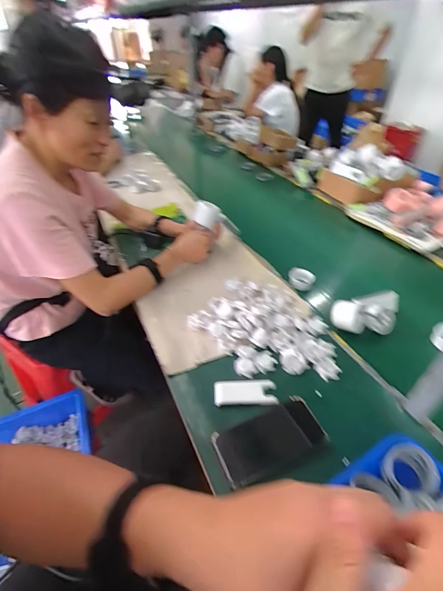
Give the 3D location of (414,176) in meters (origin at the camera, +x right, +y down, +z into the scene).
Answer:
(0.704, -0.434, 1.116)

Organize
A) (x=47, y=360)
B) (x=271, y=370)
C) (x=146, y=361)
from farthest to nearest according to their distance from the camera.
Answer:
(x=47, y=360), (x=146, y=361), (x=271, y=370)

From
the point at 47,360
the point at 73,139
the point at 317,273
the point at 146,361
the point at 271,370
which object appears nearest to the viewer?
the point at 271,370

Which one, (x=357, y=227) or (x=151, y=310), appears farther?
(x=357, y=227)

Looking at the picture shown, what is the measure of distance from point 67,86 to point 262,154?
1.147 metres

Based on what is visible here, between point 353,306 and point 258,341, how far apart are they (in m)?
0.214

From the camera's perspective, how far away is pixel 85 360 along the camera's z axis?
0.903 m

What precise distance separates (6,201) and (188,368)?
49.4cm

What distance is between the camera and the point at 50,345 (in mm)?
888

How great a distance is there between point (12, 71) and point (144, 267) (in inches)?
19.62

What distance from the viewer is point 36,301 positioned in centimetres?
84.3

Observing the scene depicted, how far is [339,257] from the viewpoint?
159.4cm

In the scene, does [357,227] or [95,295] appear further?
[357,227]

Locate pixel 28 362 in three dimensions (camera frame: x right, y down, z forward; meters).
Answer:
(-0.607, 0.209, 0.960)

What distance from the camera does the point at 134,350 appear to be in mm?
850

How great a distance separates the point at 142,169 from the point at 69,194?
0.773 meters

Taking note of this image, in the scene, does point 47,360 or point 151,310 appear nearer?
point 151,310

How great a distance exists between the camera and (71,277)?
66.6 centimetres

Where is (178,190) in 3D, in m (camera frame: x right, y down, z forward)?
(-0.178, -0.439, 1.277)

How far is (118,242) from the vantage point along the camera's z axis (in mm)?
1008

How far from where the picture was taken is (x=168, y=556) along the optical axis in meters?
0.210

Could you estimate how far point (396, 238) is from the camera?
93.4cm

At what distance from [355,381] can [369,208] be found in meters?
0.748
